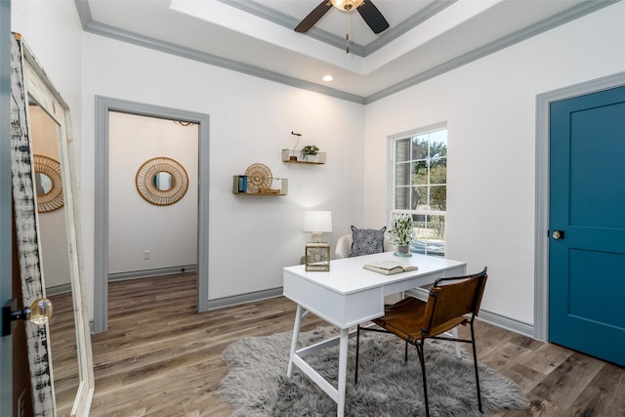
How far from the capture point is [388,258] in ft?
7.93

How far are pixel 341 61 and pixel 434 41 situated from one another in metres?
1.02

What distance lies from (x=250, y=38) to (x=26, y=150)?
2.39 m

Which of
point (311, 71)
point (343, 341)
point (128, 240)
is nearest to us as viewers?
point (343, 341)

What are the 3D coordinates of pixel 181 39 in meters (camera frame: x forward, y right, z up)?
(2.97, -1.29, 1.66)

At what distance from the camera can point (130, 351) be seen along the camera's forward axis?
2.43m

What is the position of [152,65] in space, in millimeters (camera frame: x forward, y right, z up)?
(2982, -1581, 1411)

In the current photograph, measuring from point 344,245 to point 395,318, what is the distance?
1922 mm

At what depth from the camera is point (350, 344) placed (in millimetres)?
2500

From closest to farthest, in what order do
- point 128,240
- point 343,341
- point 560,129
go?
point 343,341 < point 560,129 < point 128,240

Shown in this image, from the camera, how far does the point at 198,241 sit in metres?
3.27

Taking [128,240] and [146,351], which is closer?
[146,351]

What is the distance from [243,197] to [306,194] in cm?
87

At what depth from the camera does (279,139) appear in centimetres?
376

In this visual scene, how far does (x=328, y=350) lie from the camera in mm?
2402

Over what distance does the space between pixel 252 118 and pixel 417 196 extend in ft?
7.49

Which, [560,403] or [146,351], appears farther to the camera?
[146,351]

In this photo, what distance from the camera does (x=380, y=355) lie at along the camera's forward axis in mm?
2316

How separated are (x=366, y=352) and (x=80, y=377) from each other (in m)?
1.86

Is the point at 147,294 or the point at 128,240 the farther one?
the point at 128,240

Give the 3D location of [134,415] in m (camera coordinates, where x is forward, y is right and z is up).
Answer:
(1.72, -1.02, -1.18)

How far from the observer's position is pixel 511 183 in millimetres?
2854

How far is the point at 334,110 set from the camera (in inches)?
166
